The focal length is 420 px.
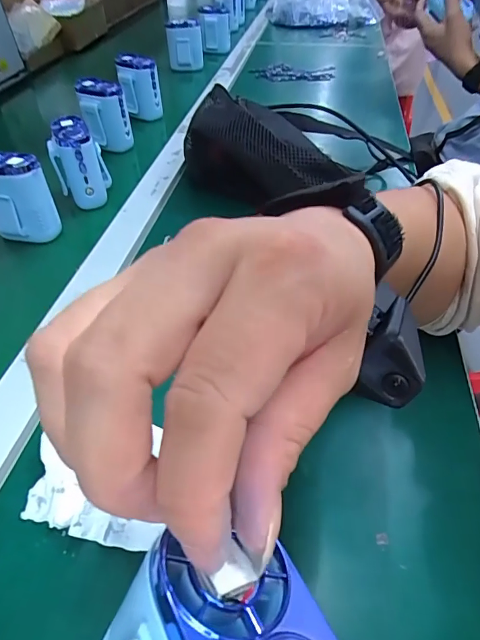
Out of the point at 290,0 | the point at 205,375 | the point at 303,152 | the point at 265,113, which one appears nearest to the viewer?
the point at 205,375

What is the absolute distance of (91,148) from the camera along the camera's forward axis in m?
0.464

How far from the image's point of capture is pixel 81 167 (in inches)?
18.04

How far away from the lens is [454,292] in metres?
0.283

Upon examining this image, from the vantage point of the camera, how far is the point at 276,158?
0.411 metres

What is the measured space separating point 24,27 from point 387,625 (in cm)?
110.5

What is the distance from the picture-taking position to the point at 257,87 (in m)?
0.815

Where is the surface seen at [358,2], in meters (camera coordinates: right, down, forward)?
(0.330, -0.888, 1.166)

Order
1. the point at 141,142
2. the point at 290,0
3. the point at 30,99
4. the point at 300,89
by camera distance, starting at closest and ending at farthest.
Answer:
the point at 141,142
the point at 300,89
the point at 30,99
the point at 290,0

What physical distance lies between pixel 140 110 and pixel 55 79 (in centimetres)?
43.3

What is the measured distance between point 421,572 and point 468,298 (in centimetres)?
17.0

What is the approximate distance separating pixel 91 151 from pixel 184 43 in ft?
1.746

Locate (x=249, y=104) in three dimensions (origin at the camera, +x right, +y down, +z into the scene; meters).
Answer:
(0.012, -0.265, 0.514)

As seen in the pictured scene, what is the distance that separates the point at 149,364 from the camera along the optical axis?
9.0 cm

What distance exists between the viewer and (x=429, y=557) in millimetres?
229

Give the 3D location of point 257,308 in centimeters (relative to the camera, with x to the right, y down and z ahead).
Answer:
(0.4, -0.3, 9.5)

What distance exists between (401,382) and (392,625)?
5.14 inches

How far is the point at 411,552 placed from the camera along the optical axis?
0.230 m

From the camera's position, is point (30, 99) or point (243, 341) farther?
point (30, 99)

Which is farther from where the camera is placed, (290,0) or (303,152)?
(290,0)

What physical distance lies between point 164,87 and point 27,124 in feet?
0.999

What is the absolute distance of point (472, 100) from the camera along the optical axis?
0.871 metres
